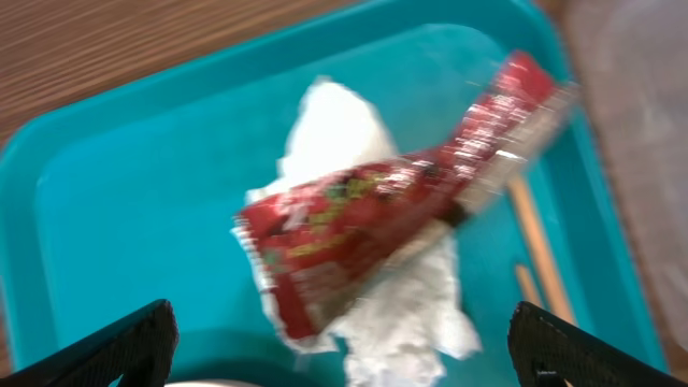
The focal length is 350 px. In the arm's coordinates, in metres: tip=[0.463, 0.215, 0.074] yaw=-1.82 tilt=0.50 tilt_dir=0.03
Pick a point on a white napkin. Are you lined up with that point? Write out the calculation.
White napkin: at (406, 321)
Going straight down, the gripper lands at: (349, 301)
Gap right in the image ≈ 0.019 m
Gap up in the image ≈ -0.017 m
Image right, in the arm's axes = (cos(yaw), sin(yaw)) = (cos(-1.82), sin(-1.82)) = (-0.247, -0.969)
Image up, in the arm's axes = (-sin(yaw), cos(yaw)) = (0.969, -0.247)
Move = gap right × image right + gap up × image up = 0.019 × (-0.247, -0.969) + (-0.017) × (0.969, -0.247) = (-0.021, -0.014) m
Target = tip + move = (0.463, 0.215) + (-0.021, -0.014) = (0.442, 0.201) m
Length of the move = √((-0.021)² + (-0.014)²) = 0.025 m
Lined up (within 0.02 m)? 0.025 ≥ 0.02, so no
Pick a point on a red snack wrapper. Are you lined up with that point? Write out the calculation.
Red snack wrapper: at (324, 231)
Going straight down, the gripper lands at: (349, 301)
Gap right in the image ≈ -0.013 m
Gap up in the image ≈ 0.022 m
Image right, in the arm's axes = (cos(yaw), sin(yaw)) = (cos(-1.82), sin(-1.82)) = (-0.247, -0.969)
Image up, in the arm's axes = (-sin(yaw), cos(yaw)) = (0.969, -0.247)
Move = gap right × image right + gap up × image up = -0.013 × (-0.247, -0.969) + 0.022 × (0.969, -0.247) = (0.025, 0.007) m
Target = tip + move = (0.463, 0.215) + (0.025, 0.007) = (0.488, 0.222) m
Length of the move = √(0.025² + 0.007²) = 0.026 m
Lined up (within 0.02 m)? 0.026 ≥ 0.02, so no
